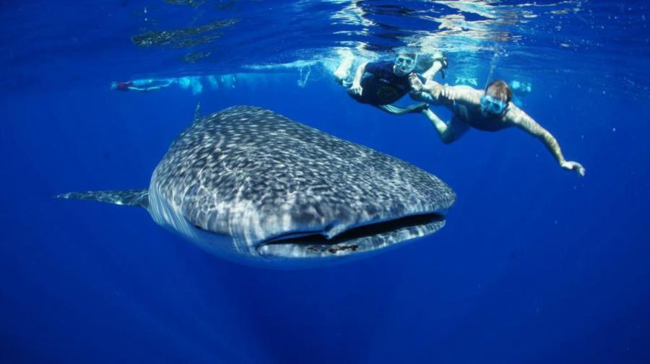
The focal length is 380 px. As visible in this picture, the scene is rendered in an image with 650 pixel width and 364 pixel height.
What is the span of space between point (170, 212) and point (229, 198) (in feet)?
3.62

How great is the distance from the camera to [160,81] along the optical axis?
26.8m

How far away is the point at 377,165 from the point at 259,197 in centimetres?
151

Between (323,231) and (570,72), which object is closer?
(323,231)

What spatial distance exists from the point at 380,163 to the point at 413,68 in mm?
5831

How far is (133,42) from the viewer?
47.7 ft

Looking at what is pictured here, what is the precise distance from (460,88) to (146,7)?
862cm

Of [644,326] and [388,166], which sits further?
[644,326]

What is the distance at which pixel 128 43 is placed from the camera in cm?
1470

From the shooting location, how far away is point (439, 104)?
393 inches

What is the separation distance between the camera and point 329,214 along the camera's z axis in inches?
95.7

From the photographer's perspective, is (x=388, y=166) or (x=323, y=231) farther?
(x=388, y=166)

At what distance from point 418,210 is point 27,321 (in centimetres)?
2181

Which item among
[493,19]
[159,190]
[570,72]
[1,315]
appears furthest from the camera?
[570,72]

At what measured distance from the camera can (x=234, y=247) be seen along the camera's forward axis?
108 inches

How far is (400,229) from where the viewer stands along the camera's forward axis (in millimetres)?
2887

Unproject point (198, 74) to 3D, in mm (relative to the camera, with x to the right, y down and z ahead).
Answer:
(-8775, -7425, 26141)

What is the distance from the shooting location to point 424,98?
9.95m

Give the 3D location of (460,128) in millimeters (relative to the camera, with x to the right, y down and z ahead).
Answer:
(3651, -1451, 10180)

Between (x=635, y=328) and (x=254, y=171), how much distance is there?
78.2 ft

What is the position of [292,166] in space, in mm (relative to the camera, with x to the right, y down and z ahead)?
(-264, -128, 3102)

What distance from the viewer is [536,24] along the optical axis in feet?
39.1

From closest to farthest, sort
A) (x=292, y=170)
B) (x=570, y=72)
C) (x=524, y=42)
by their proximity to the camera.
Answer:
1. (x=292, y=170)
2. (x=524, y=42)
3. (x=570, y=72)
